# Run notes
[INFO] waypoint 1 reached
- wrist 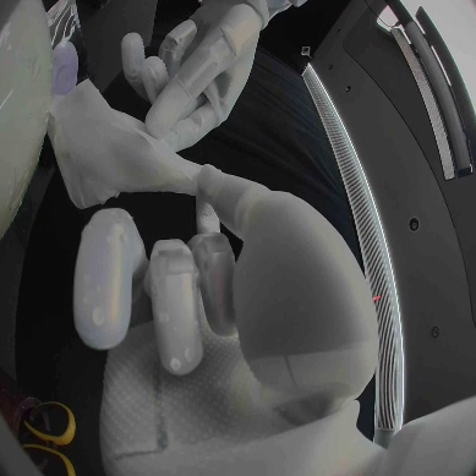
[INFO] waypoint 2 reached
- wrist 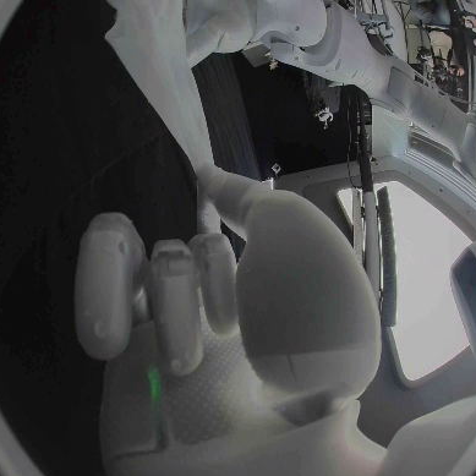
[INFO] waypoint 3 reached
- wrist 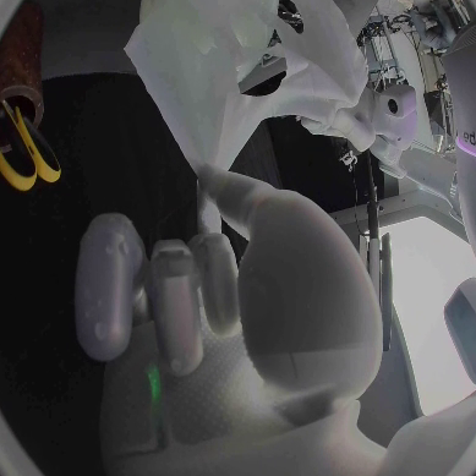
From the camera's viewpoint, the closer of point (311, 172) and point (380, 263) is point (380, 263).
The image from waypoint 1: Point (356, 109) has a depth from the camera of 1.145 meters.
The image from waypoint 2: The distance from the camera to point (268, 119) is 2.096 meters.
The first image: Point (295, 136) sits 1.146 meters from the camera.
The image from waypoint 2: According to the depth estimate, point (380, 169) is 1.928 meters from the camera.
